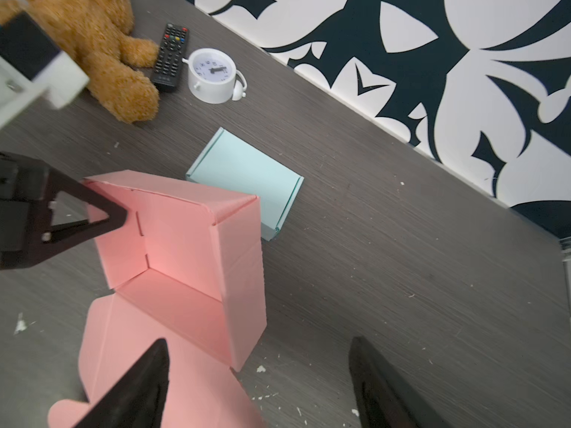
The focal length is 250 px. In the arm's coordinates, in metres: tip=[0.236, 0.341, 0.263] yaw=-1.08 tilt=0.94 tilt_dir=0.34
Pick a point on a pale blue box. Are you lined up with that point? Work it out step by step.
Pale blue box: pixel (246, 167)
Spot straight below the gripper: (235, 345)
Gap right in the picture ≈ 0.022 m
Gap up in the picture ≈ 0.226 m
Picture right, in the arm's axes = (cos(yaw), sin(yaw)) = (cos(-1.08), sin(-1.08)) = (0.471, -0.882)
Picture up, in the arm's axes = (-sin(yaw), cos(yaw)) = (0.882, 0.471)
Move = gap right × picture right + gap up × picture up = 0.022 × (0.471, -0.882) + 0.226 × (0.882, 0.471) = (0.210, 0.087) m
Target = tip + move = (0.236, 0.341) + (0.210, 0.087) = (0.446, 0.428) m
Distance to move = √(0.210² + 0.087²) = 0.227 m
Lined up (within 0.02 m)? 0.227 ≥ 0.02, so no
